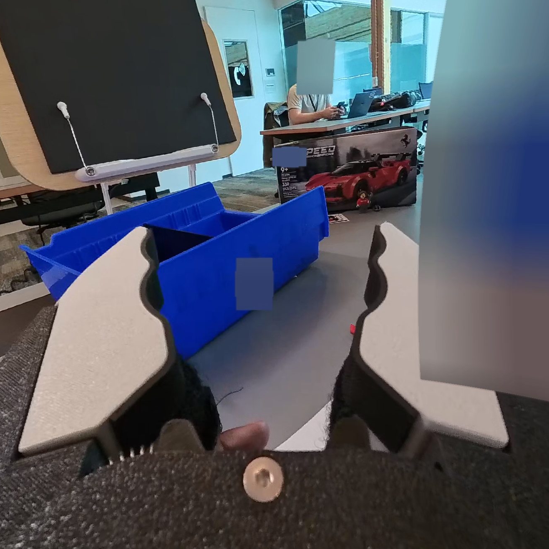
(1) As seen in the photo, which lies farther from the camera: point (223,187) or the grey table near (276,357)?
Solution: Point (223,187).
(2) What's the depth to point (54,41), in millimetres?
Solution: ~395 millimetres.
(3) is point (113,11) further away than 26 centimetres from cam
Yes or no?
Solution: Yes.
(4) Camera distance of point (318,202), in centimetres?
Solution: ~41.5 centimetres.
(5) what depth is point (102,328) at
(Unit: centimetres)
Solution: ~8.1 centimetres.
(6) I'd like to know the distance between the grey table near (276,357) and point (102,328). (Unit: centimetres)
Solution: ~23.4 centimetres.
